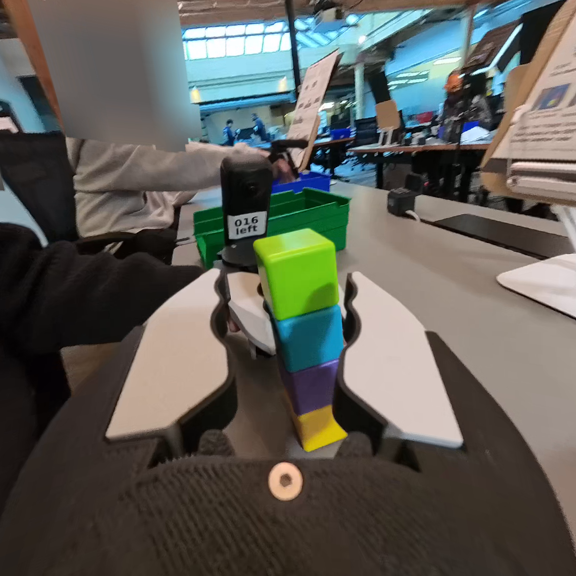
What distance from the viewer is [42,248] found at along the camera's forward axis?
0.355 metres

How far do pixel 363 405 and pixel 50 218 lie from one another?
1368mm

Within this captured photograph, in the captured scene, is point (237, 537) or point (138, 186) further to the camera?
point (138, 186)

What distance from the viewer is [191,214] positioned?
1.121 metres

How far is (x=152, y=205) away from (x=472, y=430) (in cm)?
123.8

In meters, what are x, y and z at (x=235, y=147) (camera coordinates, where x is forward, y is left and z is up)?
(0.915, 0.174, 0.461)

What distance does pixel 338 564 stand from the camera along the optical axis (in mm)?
41

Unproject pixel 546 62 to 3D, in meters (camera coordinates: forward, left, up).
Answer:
(0.322, -0.295, 0.259)

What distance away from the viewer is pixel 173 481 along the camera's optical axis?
0.050 metres

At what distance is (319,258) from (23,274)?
0.365m

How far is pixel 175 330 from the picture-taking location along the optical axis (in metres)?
0.090

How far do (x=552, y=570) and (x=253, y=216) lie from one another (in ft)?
0.882

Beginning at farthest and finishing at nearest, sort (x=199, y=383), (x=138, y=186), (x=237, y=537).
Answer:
(x=138, y=186) > (x=199, y=383) > (x=237, y=537)

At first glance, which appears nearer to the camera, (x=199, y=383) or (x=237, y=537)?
(x=237, y=537)

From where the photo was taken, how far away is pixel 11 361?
290mm

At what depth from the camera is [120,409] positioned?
0.066m

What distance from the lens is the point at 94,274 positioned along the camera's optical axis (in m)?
0.344

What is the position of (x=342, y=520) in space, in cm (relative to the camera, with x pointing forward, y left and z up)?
(4.6, -0.9, -3.8)

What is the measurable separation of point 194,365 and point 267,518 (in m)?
0.042

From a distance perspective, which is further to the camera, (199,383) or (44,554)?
(199,383)

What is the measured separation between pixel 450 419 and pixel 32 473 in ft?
0.291

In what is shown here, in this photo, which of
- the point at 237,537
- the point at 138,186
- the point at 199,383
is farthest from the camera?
the point at 138,186

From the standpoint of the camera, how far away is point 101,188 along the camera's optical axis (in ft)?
3.025
